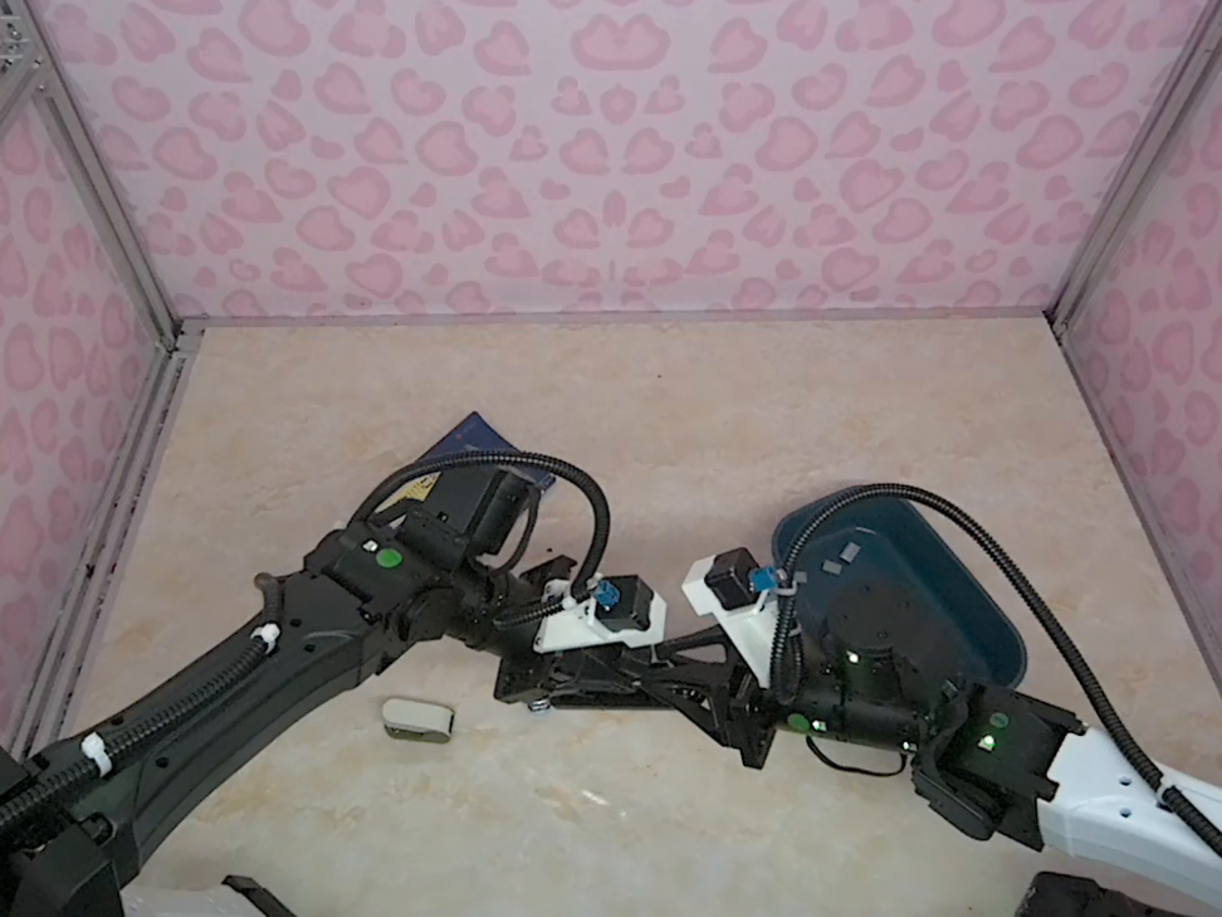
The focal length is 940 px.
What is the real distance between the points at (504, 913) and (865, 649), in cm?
43.2
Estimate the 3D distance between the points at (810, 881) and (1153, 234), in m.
0.82
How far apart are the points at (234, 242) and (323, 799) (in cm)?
67.6
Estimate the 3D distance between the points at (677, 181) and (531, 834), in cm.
72.2
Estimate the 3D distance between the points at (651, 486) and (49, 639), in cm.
67.3
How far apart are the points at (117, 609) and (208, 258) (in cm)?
44.8
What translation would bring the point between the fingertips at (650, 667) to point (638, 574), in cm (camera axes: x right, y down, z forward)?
-1.8, -9.2, -10.5
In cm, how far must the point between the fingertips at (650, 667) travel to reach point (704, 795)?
20.0
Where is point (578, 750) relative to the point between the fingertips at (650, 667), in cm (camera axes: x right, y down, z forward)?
-5.4, 12.1, 15.1
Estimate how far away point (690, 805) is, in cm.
84.6
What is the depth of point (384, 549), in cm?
58.6
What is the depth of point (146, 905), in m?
0.53
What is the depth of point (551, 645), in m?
0.66
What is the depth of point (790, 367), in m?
1.19
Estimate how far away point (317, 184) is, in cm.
111.1
